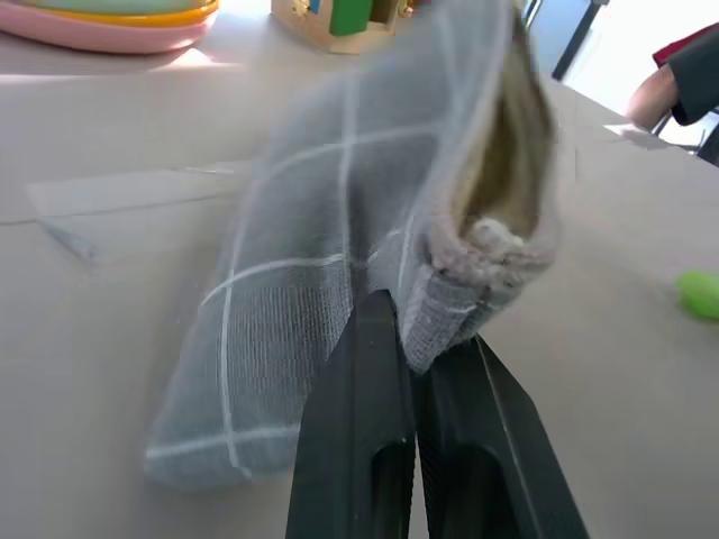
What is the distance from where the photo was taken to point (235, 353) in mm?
118

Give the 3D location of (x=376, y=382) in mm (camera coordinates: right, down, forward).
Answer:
(2, 15, 62)

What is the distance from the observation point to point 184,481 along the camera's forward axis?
10.8 cm

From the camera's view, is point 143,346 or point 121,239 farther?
point 121,239

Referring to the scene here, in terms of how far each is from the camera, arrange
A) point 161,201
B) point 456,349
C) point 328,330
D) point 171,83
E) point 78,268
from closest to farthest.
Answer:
1. point 456,349
2. point 328,330
3. point 78,268
4. point 161,201
5. point 171,83

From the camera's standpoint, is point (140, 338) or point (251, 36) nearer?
point (140, 338)

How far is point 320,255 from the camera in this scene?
12.2 centimetres

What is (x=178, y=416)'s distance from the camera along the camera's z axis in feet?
0.380

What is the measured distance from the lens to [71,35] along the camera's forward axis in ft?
0.873

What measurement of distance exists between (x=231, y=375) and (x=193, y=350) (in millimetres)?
20

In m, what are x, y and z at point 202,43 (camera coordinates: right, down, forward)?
(-0.126, -0.186, 0.356)

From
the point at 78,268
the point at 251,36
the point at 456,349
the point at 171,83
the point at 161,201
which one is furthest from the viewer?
the point at 251,36

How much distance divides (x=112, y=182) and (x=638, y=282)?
280 mm

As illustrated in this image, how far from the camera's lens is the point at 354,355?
0.066 m

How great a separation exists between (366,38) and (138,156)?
1.019 feet

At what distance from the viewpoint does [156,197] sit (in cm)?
19.6

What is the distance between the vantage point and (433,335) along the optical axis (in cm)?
6.6

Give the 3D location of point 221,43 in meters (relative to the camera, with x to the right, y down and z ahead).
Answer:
(-0.114, -0.193, 0.369)

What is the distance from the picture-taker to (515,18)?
0.278 ft

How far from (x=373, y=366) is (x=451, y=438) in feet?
0.046

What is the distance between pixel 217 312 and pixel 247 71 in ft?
0.874
